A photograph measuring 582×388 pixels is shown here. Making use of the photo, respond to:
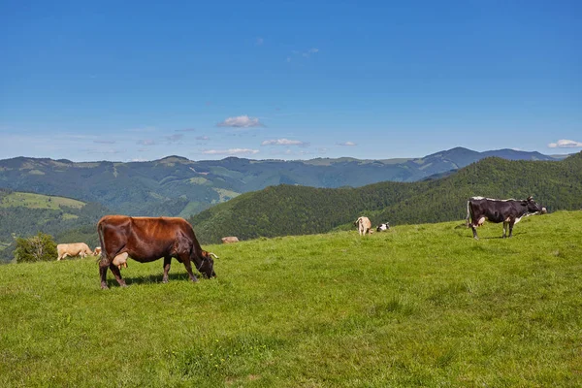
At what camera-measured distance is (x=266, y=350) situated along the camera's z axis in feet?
27.9

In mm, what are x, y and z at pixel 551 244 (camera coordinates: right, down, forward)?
(13133, 2568, 19812)

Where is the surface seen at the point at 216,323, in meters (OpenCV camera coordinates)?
(-2.00, 3.50, 10.61)

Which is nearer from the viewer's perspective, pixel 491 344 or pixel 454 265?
pixel 491 344

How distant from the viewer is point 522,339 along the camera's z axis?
778 centimetres

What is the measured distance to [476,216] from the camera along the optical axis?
2450 cm

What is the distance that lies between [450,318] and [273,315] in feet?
15.4

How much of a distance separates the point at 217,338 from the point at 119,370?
2250 millimetres

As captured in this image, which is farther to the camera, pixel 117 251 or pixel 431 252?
pixel 431 252

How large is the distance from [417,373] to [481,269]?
10454 mm

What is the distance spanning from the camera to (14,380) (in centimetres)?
734

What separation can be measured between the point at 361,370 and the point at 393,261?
11550 mm

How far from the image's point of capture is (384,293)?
1294 centimetres

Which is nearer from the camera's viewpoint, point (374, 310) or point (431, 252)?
point (374, 310)

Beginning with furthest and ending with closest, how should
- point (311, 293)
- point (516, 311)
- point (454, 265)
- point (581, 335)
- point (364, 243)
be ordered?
1. point (364, 243)
2. point (454, 265)
3. point (311, 293)
4. point (516, 311)
5. point (581, 335)

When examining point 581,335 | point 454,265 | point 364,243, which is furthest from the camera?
point 364,243

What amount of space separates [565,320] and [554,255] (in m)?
10.2

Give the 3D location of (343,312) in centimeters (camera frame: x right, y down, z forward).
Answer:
(152, 341, 1128)

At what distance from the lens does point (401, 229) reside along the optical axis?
121 ft

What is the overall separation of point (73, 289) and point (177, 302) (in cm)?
484

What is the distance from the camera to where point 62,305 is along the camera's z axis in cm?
1270

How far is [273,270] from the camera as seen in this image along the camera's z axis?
17.8 meters

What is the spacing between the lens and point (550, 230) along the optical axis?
81.7 feet
